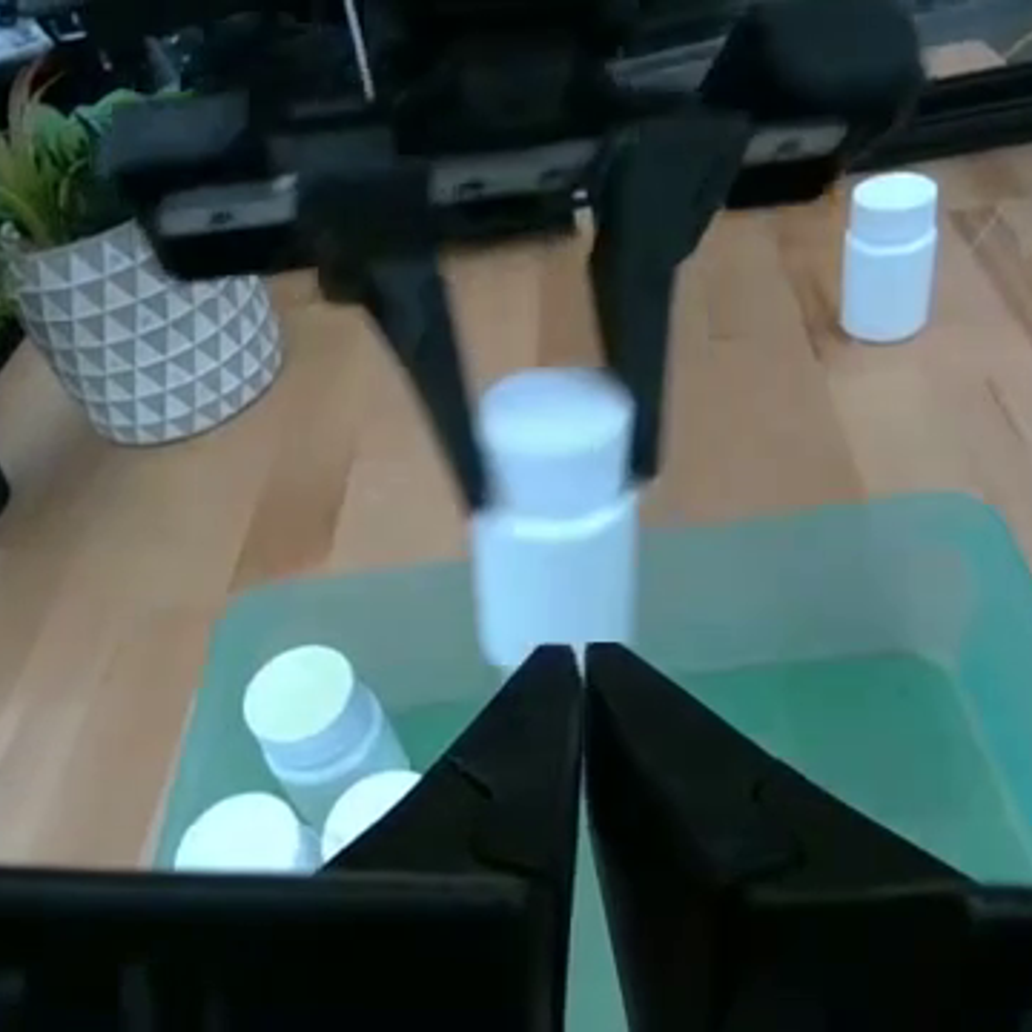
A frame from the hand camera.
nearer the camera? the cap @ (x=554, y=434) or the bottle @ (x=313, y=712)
The cap
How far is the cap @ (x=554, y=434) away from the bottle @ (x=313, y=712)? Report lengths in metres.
Roughly 0.125 metres
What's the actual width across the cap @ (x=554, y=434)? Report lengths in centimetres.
Roughly 3.4 centimetres
